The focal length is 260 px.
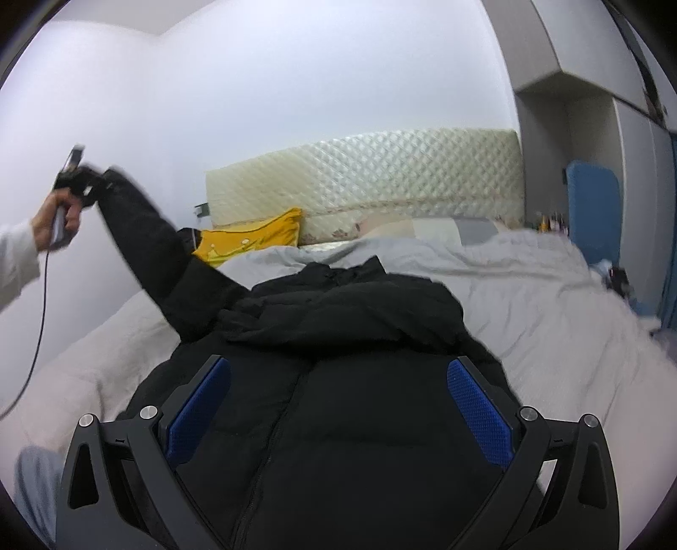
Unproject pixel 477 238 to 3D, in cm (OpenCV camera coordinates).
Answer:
(48.7, -15.2, 79.9)

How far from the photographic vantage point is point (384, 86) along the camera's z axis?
100.8 centimetres

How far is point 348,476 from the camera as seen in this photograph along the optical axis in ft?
0.55

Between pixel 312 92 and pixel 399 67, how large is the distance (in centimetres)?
47.1

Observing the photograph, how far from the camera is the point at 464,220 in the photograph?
2.948 feet

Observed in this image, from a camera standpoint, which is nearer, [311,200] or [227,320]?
[227,320]

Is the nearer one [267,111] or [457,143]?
[457,143]

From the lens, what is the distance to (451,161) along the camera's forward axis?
1010 mm

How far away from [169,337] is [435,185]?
1173mm

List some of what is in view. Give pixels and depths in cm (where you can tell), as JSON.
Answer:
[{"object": "bed", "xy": [529, 322], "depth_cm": 41.3}, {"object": "black padded jacket", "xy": [351, 381], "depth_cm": 30.7}, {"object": "cream quilted headboard", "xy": [381, 169], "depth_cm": 111.1}, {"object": "yellow pillow", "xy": [254, 243], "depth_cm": 108.3}, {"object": "blue chair", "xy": [593, 199]}]

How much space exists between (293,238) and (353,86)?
0.85 meters

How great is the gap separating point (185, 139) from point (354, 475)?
1863 mm

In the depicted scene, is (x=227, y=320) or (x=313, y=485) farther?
(x=227, y=320)

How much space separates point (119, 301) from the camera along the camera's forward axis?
1.11 m

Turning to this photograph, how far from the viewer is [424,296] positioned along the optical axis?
1.320 feet

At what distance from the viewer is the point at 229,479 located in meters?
0.17

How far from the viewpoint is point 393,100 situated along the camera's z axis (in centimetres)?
102.7

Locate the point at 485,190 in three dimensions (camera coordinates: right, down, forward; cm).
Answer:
(69.6, -43.1, 101.7)
